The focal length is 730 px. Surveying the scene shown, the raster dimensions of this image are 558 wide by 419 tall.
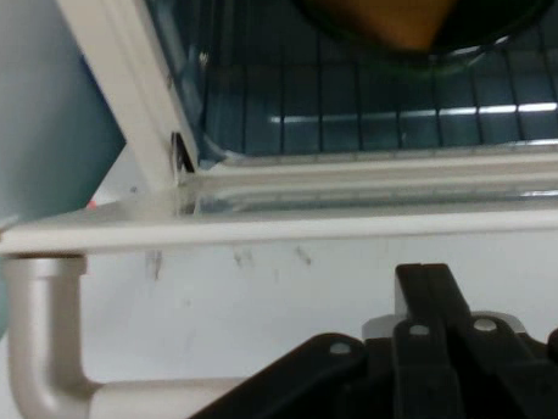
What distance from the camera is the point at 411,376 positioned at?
12.2 cm

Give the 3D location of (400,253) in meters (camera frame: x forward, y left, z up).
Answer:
(0.424, -0.070, -0.026)

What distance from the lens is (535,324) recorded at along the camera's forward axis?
382mm

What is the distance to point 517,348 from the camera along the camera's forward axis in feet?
0.448

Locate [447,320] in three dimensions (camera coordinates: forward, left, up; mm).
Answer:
(152, -35, -23)

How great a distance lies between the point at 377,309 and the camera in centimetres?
40.3

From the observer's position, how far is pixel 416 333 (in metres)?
0.144

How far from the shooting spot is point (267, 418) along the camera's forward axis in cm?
11.9

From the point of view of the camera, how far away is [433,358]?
0.435 feet

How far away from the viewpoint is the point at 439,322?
0.492 ft

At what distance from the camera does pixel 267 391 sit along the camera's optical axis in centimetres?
12.6
